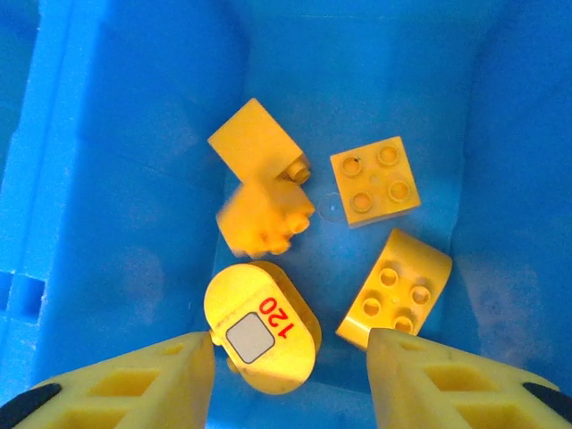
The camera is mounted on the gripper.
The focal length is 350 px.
Query: If the smeared brick located at (264, 214) tows the square four-stud brick located at (374, 180) behind it, which way is the pair heading in the image, left or right?
Result: Left.
Query: In a horizontally flipped copy of this photo, is the smeared brick located at (264, 214) to the left or right of the square four-stud brick located at (374, 180)?
Result: Right.
